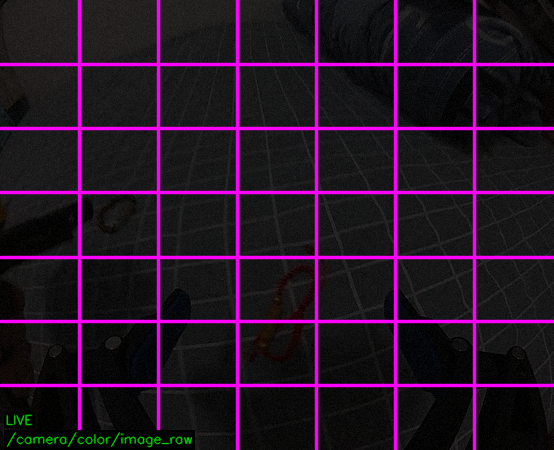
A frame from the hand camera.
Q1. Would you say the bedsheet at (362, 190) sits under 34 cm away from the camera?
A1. Yes.

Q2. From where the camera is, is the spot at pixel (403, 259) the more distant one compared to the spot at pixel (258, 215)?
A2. No.

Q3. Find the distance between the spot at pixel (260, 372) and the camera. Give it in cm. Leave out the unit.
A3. 15.3

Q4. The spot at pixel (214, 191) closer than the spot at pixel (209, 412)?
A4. No.

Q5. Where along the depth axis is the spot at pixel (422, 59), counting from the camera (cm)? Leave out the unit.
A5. 23.5

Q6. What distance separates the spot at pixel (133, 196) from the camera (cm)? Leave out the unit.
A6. 26.7

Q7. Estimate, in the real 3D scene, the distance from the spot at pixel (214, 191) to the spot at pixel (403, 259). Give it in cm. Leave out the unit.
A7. 20.4

